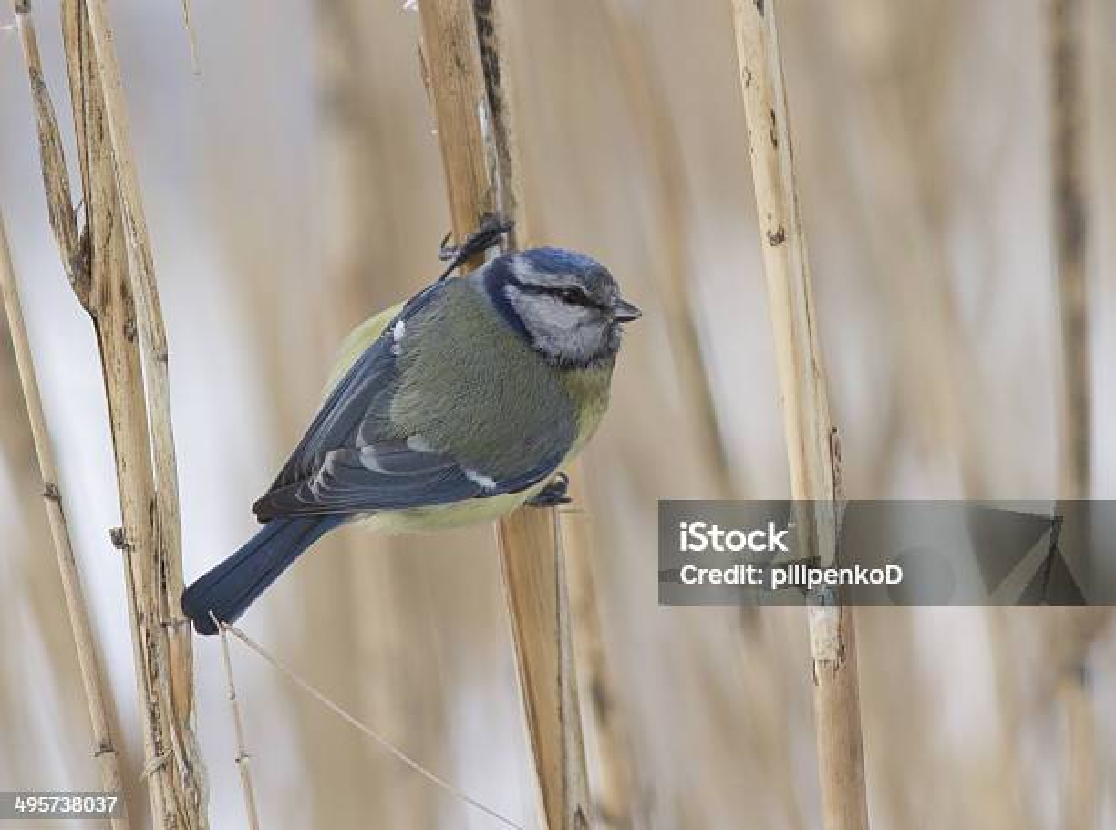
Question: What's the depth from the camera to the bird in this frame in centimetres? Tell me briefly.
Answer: Maybe 40.7 centimetres.

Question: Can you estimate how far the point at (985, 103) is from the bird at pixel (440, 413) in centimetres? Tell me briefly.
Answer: Around 17.2 centimetres, point to point.

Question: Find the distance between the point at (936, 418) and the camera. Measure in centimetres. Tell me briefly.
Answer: Roughly 45.6 centimetres.

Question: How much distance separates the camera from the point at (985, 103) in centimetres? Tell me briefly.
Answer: Roughly 48.4 centimetres.

